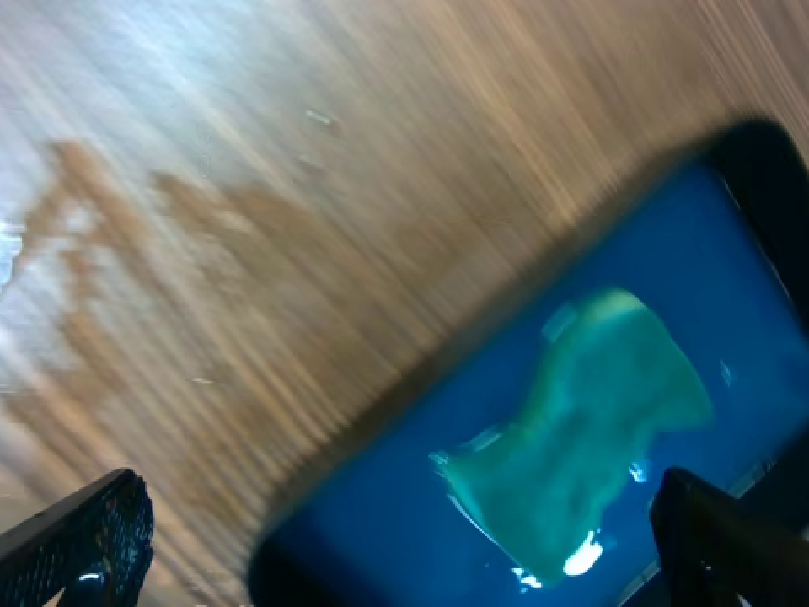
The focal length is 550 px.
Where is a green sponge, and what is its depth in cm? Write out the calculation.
Location: (538, 478)
Opposite edges: (488, 536), (668, 333)
Apparent span = √((668 − 488)² + (536 − 333)²) = 271 px
Actual span ≈ 11.3 cm
Distance = focal length × actual span ÷ apparent span = 550 × 11.3 ÷ 271 = 22.9 cm
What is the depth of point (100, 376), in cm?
21.0
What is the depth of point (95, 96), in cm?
19.1
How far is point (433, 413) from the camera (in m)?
0.241
